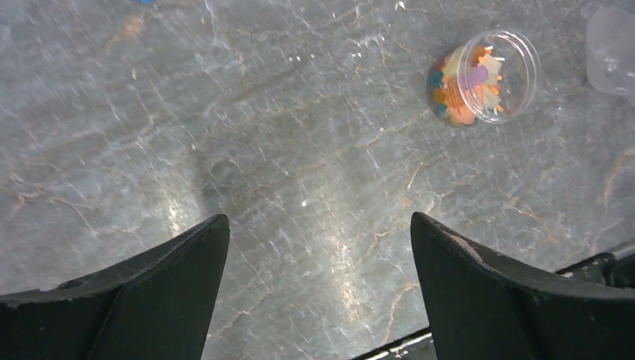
The TCP must translate sideways to align with the jar, by 16 cm right.
For the fingertips to be even with the jar, the arm must advance 19 cm.
